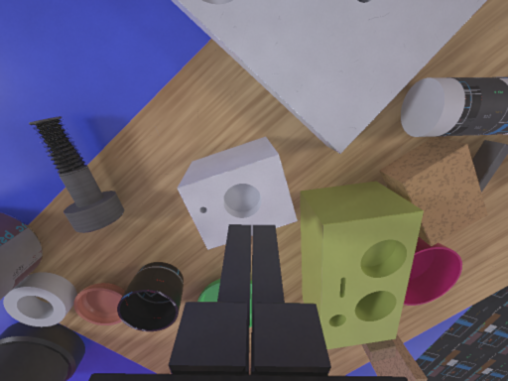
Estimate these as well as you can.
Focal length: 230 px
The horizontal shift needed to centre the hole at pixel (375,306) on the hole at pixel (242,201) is 16 centimetres.
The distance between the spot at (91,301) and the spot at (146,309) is 6 centimetres.
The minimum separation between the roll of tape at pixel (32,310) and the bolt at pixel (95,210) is 9 centimetres.
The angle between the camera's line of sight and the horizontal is 66 deg.
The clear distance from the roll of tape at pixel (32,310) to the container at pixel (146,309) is 6 centimetres.
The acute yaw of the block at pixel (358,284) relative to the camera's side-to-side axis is 84 deg.
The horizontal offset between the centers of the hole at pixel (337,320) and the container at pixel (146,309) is 17 centimetres.
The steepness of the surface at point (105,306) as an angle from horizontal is 0 deg.
